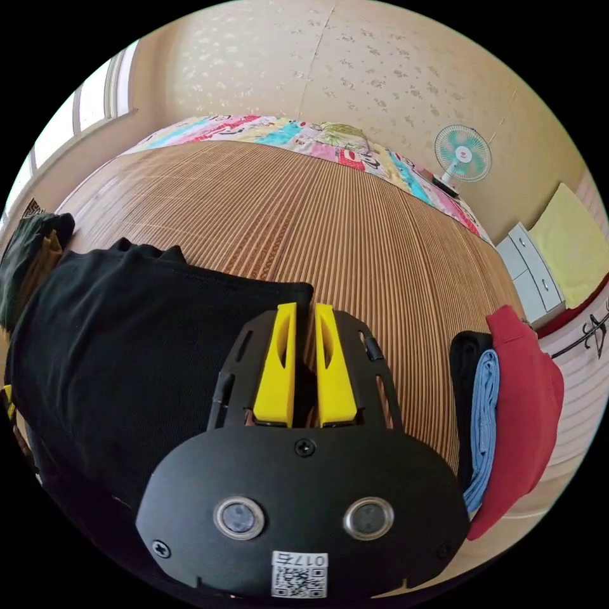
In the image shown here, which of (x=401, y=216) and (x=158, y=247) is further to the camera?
(x=401, y=216)

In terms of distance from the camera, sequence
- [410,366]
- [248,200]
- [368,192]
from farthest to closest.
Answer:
[368,192] > [248,200] > [410,366]

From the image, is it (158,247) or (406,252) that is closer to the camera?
(158,247)

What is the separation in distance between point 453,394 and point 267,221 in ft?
1.620

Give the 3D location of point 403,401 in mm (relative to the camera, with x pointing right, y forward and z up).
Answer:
(147, 216, -133)

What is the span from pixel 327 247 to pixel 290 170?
1.135 ft

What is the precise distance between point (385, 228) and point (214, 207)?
1.319ft

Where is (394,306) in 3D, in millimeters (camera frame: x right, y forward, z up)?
(160, 287, 6)

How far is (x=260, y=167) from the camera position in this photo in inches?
16.89

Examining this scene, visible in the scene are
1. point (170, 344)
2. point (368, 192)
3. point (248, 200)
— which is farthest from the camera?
point (368, 192)

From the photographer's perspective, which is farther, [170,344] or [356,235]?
[356,235]

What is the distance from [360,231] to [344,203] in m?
0.107

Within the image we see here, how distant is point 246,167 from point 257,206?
227 millimetres

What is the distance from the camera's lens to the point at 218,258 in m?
0.265

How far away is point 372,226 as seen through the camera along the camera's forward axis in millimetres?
385

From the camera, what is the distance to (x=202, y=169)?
38.3cm

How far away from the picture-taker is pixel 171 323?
191 millimetres

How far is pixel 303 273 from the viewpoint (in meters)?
0.283

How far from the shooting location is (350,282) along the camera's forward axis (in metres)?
0.289

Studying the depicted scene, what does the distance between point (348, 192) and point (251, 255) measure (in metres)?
0.370

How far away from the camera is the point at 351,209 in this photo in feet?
1.313

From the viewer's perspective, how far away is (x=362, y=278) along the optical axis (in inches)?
11.84

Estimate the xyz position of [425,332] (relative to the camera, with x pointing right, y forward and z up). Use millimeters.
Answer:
(230, 283, -41)
